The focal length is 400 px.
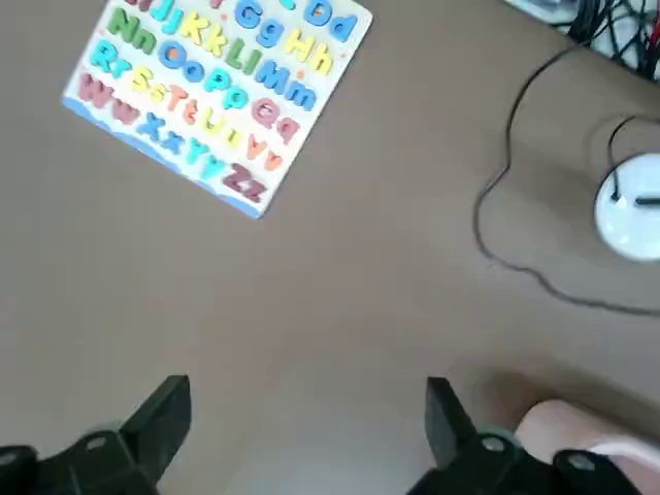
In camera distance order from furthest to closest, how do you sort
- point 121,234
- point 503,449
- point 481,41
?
point 121,234
point 481,41
point 503,449

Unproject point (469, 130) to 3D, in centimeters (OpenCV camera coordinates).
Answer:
(17.9, -16.0, 51.8)

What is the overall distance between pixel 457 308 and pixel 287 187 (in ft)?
0.941

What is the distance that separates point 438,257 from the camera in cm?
54.4

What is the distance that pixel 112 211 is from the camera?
546 millimetres

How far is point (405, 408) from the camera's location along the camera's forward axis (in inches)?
22.78

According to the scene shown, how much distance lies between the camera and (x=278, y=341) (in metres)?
0.568

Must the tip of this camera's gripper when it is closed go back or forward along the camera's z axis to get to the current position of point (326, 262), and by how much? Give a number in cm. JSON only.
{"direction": "forward", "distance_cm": 39.3}

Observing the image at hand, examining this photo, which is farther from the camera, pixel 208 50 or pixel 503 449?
pixel 208 50

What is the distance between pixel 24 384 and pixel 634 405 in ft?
2.926

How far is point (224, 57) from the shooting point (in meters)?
0.510

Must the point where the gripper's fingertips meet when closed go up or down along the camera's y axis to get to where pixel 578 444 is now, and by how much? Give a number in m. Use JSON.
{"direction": "down", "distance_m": 0.162}

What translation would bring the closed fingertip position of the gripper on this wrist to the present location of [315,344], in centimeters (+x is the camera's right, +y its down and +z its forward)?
(-1.5, 7.9, 41.1)

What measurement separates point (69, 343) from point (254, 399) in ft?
0.920

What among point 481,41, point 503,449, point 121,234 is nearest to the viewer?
point 503,449

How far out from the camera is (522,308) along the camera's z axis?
0.552 meters

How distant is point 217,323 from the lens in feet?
1.857

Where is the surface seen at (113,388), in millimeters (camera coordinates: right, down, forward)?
(-321, 199, 586)

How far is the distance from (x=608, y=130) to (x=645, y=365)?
33.2cm

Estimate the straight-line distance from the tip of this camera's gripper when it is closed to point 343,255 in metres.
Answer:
0.395

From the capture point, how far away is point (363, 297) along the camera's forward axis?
55.5 cm

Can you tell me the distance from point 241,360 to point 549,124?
524 millimetres

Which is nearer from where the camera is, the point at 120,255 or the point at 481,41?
the point at 481,41

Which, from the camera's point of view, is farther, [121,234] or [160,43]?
[121,234]

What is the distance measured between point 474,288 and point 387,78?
0.302m

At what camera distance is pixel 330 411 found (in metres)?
0.582

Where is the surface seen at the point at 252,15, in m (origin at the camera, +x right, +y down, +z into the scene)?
(-0.101, -0.300, 0.501)
